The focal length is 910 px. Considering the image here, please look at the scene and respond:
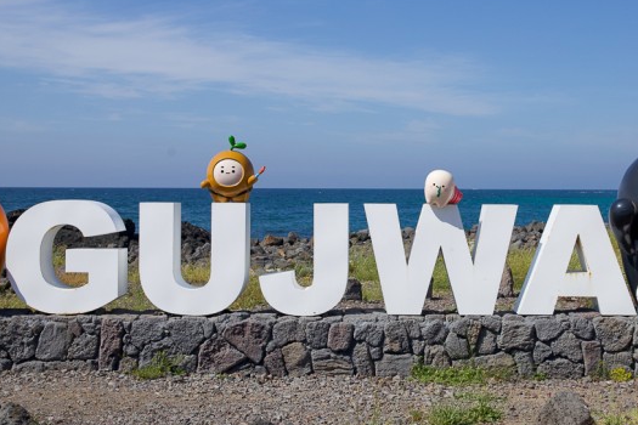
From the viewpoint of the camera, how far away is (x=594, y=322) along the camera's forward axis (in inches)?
355

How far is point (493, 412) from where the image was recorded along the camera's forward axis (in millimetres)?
7439

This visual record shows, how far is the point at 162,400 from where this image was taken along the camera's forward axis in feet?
27.7

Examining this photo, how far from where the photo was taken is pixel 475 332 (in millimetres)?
9147

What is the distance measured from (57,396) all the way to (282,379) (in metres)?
2.12

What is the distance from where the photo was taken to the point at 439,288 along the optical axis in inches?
532

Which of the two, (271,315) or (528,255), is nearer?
(271,315)

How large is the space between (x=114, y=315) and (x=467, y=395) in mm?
3877

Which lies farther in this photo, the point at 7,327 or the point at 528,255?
the point at 528,255

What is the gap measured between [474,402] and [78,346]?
165 inches

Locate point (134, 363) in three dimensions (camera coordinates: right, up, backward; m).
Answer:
(-1.88, -1.55, -9.51)

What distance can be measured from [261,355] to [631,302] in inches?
151

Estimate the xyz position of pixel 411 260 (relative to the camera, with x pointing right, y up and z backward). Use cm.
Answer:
(97, -50, -943)

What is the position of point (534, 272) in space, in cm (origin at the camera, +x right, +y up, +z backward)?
(222, -62, -925)

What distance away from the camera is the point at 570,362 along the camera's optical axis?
904 centimetres

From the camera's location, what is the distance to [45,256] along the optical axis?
9.93 metres

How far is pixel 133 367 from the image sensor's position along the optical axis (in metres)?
9.51

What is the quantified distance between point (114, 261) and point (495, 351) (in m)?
4.05

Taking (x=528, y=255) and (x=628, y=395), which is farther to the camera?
(x=528, y=255)

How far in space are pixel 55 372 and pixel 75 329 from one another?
0.46 meters

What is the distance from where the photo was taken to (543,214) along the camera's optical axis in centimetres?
6939
